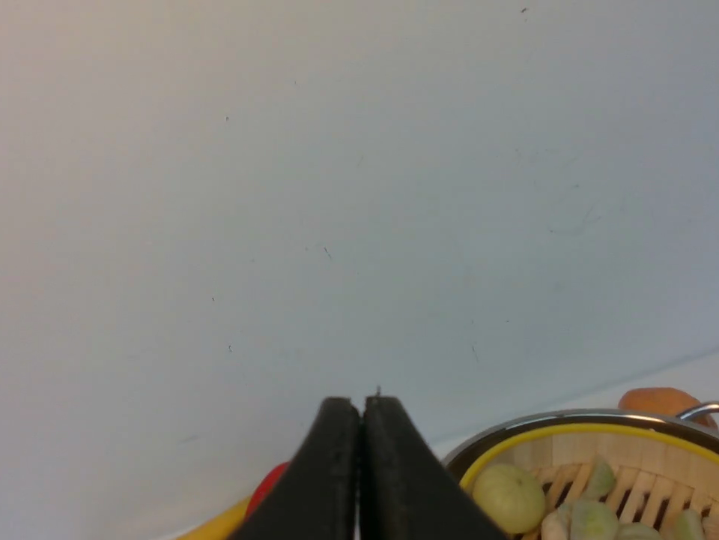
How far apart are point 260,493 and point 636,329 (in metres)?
0.427

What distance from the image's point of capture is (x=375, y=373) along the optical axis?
2.034 ft

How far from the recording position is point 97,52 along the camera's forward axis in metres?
0.460

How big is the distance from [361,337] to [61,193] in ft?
0.892

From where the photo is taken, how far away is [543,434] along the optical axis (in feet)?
1.768

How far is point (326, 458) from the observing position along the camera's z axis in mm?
91

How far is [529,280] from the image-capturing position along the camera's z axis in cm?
64.7

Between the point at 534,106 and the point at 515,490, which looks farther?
the point at 534,106

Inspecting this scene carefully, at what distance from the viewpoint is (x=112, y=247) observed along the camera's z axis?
0.506m

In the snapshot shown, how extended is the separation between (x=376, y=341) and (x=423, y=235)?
105 mm

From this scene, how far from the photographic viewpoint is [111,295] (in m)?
0.517

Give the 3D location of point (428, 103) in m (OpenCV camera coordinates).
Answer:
(0.056, -0.136, 0.556)

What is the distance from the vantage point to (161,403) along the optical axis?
0.559 m

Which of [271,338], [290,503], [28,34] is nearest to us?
[290,503]

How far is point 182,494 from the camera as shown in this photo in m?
0.593

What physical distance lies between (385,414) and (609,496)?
0.477 m

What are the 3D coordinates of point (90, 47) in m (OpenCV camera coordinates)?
(-0.181, -0.150, 0.458)

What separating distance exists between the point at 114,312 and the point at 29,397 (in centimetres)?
9.3

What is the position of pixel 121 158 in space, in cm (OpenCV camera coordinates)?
(-17.2, -8.0, 48.8)

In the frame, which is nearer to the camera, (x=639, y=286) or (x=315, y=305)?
(x=315, y=305)

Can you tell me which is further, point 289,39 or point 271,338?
point 271,338

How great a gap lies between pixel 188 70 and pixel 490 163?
0.265 m

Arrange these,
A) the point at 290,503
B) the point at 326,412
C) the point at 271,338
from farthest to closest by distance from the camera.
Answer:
1. the point at 271,338
2. the point at 326,412
3. the point at 290,503
